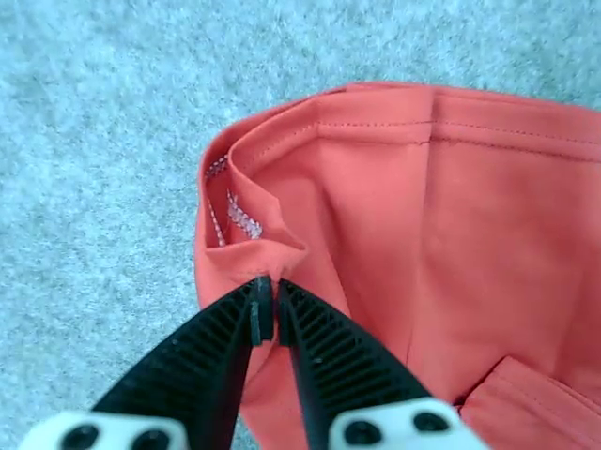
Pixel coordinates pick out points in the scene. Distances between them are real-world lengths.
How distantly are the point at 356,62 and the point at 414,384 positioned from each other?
126 millimetres

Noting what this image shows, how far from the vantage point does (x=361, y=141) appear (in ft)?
0.53

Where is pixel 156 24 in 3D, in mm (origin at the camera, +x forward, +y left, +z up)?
(164, 51, 75)

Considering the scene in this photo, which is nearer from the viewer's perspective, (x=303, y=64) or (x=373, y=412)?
(x=373, y=412)

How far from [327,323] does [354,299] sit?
7.1cm

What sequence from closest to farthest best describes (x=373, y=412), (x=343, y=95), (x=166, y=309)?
1. (x=373, y=412)
2. (x=343, y=95)
3. (x=166, y=309)

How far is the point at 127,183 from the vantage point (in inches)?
6.98

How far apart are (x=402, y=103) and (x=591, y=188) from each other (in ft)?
0.26

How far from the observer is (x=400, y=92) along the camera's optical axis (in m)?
0.15

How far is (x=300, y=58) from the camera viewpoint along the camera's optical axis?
0.17 meters

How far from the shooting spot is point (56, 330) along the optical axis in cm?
19.3

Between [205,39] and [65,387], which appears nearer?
[205,39]

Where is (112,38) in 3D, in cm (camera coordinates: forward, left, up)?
(16.5, 6.8, 7.0)

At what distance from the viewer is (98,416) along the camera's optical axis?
7.5 centimetres

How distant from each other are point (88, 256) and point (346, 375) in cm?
13.7

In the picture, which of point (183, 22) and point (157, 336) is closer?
point (183, 22)

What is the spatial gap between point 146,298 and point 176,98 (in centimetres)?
8.7

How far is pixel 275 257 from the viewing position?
14.6 cm

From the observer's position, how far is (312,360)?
0.10m

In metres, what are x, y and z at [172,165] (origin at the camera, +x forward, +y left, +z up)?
(0.176, 0.048, 0.023)

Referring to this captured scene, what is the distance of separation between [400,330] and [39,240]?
0.16m

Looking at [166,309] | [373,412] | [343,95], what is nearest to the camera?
[373,412]

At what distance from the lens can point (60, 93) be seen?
0.17m
